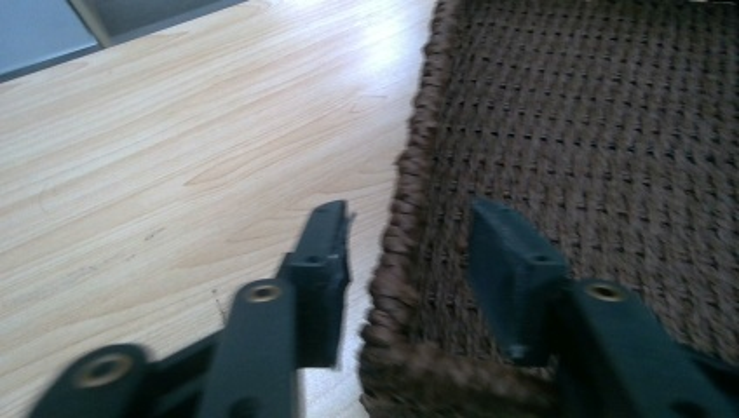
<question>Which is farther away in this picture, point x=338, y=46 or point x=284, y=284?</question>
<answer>Point x=338, y=46.</answer>
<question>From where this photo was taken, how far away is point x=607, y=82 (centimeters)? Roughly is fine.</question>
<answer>~28 centimeters.</answer>
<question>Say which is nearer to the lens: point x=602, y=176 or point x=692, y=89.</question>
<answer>Point x=602, y=176.</answer>
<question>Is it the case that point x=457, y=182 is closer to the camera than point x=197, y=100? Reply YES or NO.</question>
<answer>YES.</answer>
